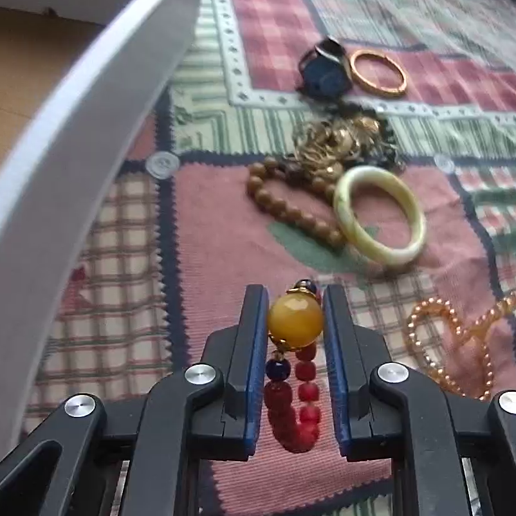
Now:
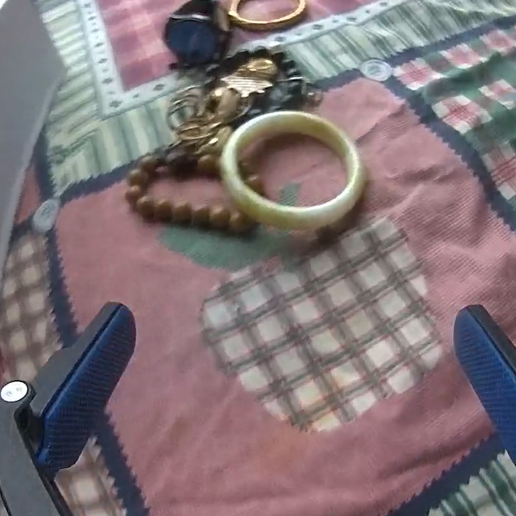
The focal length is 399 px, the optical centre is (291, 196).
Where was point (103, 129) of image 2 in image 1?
[229, 114]
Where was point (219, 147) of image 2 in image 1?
[333, 177]
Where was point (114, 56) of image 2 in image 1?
[244, 52]
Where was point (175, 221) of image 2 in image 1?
[282, 218]
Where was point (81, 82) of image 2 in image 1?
[210, 59]
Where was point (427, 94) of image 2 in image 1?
[475, 198]
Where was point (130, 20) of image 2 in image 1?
[259, 23]
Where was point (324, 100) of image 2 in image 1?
[406, 171]
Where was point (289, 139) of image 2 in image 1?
[377, 191]
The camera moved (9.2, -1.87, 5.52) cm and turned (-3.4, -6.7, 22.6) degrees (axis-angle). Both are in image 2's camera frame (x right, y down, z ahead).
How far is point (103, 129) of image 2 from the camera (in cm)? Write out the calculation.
In image 1: (229, 114)
Lens distortion: too large to triangulate
Estimated depth ≈ 25.1 cm
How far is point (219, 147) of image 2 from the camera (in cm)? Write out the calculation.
In image 1: (333, 177)
Lens distortion: small
Corrected for the turn = (333, 177) rotated by (3.4, 6.7, -22.6) degrees = (365, 129)
Shift in x = 365 − 219 = 146 px
Pixels from centre = 365 − 291 = 74 px
Depth = (focal length × move right − pixels from centre × move ahead) ÷ shift = (399 × 9.2 − 74 × 5.52) ÷ 146 = (3670.8 − 408.48) ÷ 146 = 3262.32 ÷ 146 = 22.3 cm
